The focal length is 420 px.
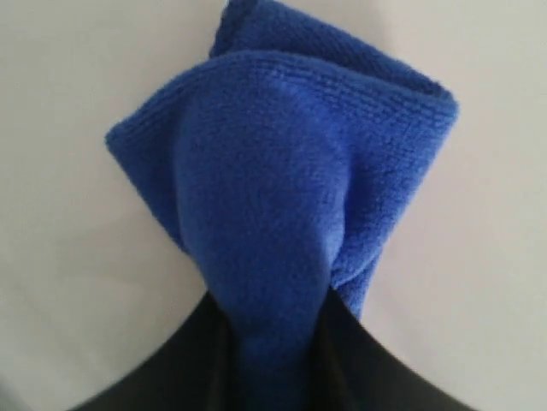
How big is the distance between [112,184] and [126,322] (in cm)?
4.3

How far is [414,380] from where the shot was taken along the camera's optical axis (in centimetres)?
6.5

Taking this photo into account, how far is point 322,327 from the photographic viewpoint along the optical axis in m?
0.081

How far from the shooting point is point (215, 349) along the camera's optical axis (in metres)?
0.072

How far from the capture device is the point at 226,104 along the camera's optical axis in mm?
88

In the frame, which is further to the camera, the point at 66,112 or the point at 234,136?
the point at 66,112

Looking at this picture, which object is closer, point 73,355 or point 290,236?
point 290,236

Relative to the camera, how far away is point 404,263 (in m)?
0.128

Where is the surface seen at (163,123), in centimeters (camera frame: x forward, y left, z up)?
(9.4, 2.4, 1.4)

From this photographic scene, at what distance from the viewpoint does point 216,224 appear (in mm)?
86

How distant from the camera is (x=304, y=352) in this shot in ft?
0.277

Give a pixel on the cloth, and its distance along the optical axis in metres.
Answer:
(282,171), 0.087 metres

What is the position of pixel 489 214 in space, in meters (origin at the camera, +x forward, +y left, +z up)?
(0.127, -0.065, -0.008)

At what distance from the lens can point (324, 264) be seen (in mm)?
88

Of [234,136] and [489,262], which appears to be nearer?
[234,136]

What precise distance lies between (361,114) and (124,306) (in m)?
0.090

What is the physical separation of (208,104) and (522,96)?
0.091m

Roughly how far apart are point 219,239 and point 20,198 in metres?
0.071
